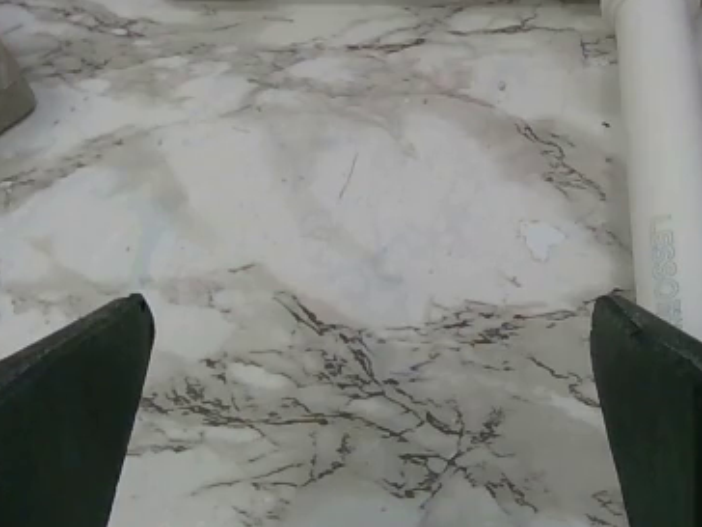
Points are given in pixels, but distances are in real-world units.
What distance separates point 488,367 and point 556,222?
0.182 feet

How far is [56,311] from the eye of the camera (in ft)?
0.814

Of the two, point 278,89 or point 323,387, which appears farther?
point 278,89

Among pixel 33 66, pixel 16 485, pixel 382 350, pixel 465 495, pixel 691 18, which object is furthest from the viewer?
pixel 33 66

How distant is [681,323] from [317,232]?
0.382 feet

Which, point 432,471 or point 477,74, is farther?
point 477,74

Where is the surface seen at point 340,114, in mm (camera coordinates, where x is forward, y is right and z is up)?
(276, -4, 55)

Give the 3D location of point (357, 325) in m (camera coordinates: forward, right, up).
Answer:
(0.235, 0.002, -0.019)

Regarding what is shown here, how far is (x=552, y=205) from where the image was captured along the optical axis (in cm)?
24.9

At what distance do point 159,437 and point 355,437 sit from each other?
0.057 metres

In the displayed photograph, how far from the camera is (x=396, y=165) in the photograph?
0.862 feet

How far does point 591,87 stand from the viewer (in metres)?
0.271

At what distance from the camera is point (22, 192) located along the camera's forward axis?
272 mm

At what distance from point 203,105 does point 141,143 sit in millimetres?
27

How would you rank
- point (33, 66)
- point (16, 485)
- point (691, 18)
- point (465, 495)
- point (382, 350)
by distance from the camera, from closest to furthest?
point (16, 485), point (465, 495), point (382, 350), point (691, 18), point (33, 66)

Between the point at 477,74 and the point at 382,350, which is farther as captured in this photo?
the point at 477,74

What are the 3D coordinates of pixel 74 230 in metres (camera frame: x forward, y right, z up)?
(0.262, -0.094, 0.011)

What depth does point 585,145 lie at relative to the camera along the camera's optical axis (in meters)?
0.259

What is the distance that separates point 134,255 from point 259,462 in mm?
83

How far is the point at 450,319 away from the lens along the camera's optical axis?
9.18 inches

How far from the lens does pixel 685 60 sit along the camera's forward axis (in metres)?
0.240

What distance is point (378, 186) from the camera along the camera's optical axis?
0.849 ft

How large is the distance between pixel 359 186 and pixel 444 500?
0.107 metres
